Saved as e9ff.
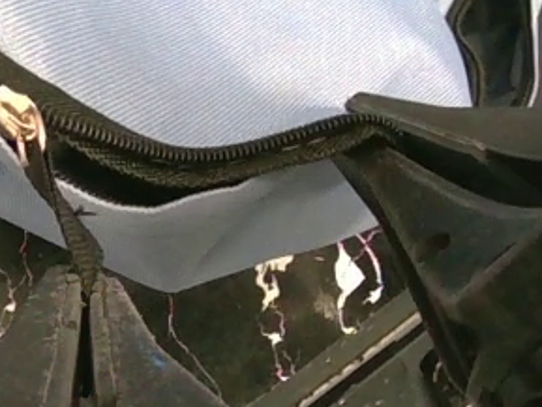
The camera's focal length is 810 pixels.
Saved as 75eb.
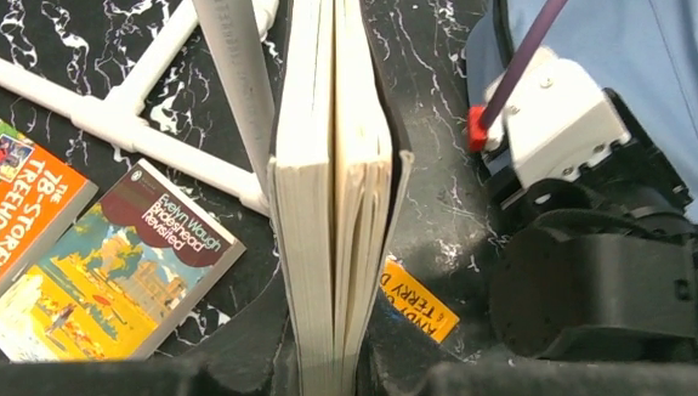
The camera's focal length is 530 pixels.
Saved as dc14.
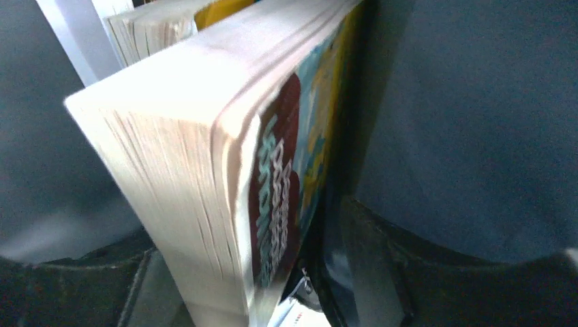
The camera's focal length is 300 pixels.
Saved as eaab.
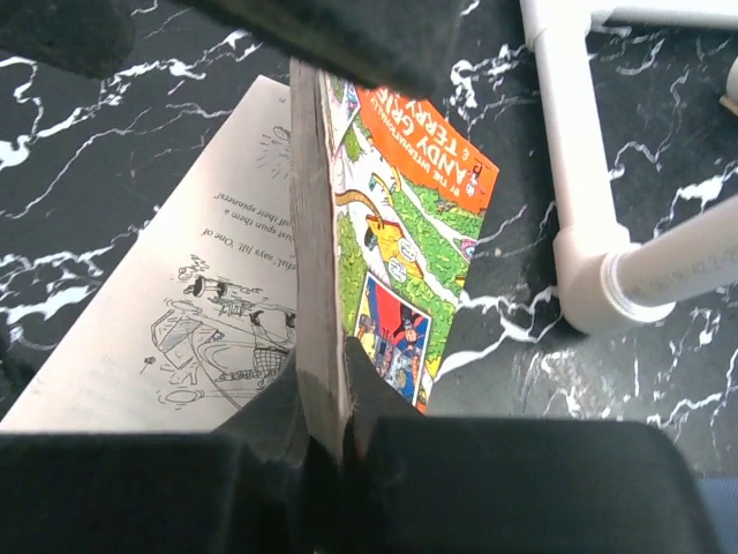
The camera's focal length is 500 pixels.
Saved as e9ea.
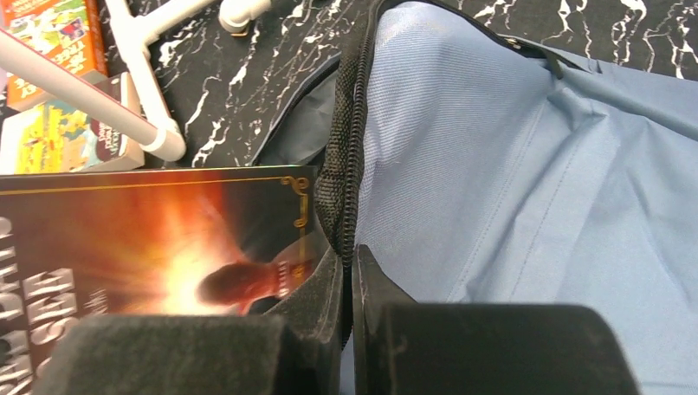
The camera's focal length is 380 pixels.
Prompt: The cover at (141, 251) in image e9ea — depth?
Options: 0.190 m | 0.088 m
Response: 0.190 m

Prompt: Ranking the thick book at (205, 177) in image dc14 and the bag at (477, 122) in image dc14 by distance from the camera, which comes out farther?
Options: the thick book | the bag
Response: the bag

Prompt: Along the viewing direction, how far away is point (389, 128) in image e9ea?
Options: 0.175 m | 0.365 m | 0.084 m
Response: 0.175 m

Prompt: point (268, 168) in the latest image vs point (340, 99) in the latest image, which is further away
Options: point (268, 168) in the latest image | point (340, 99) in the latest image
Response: point (268, 168) in the latest image

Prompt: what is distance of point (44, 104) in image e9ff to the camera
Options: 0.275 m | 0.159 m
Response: 0.159 m

